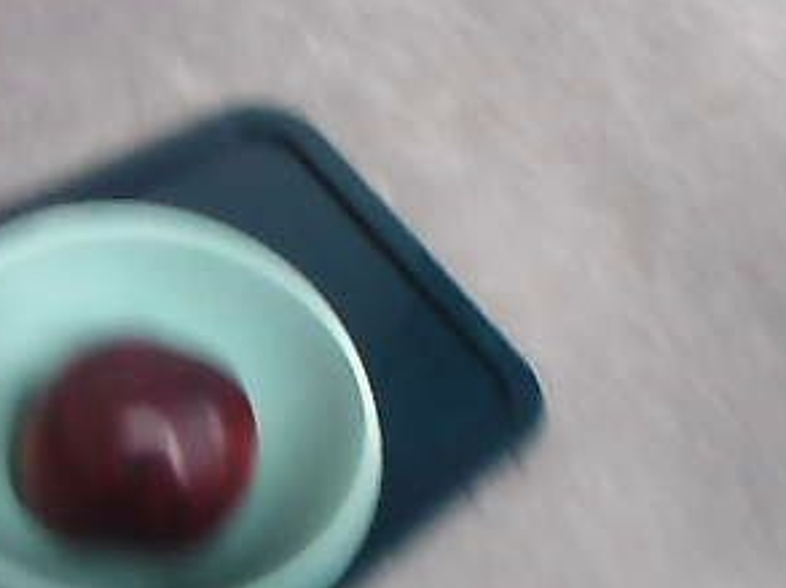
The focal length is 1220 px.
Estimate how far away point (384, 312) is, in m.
0.434
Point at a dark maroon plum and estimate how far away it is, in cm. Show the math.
Position in the image: (140, 436)
Edge pixels: (19, 429), (257, 456)
Size in the image = √((257 - 19)² + (456 - 429)²) = 240 px
Real size ≈ 6.4 cm
Distance from the camera = focal length · real size / size in the image = 1220 · 6.4 / 240 = 32.5 cm
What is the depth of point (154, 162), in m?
0.425
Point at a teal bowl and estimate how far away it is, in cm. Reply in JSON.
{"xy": [57, 280], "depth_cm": 34.2}
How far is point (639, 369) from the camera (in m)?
0.471
